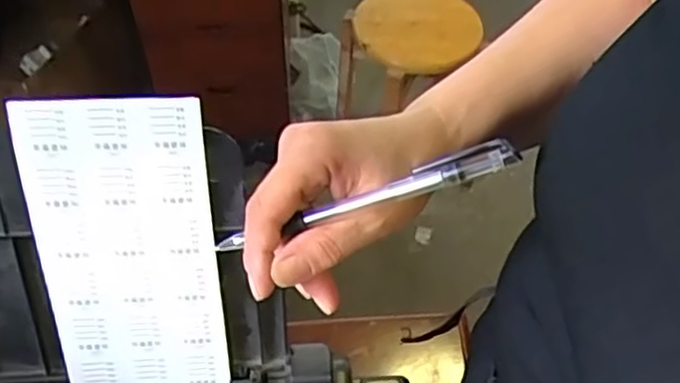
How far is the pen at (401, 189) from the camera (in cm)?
33.0
